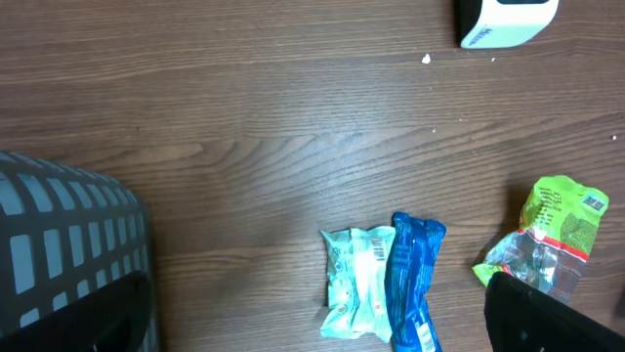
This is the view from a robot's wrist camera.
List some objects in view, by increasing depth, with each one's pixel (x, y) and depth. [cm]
1. gray plastic basket: [67, 234]; 19.4 cm
2. green plastic packet: [356, 265]; 34.0 cm
3. blue wrapper: [417, 242]; 35.8 cm
4. green plastic packet: [554, 241]; 37.1 cm

